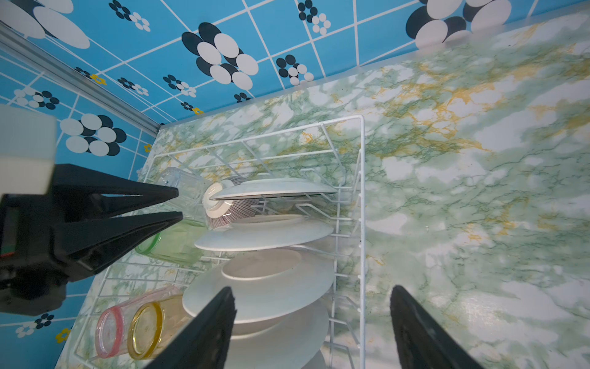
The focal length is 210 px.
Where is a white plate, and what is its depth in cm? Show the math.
Position in the image: (277, 281)
Opposite edges: (182, 297), (334, 275)
Size in the image = √((334 - 182)² + (297 - 275)²) = 154 px
Physical size ≈ 16.8 cm
Distance = focal length · physical size / size in the image = 210 · 16.8 / 154 = 22.9 cm
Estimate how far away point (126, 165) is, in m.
0.720
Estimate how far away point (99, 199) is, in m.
0.182
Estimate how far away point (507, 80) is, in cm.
31.3
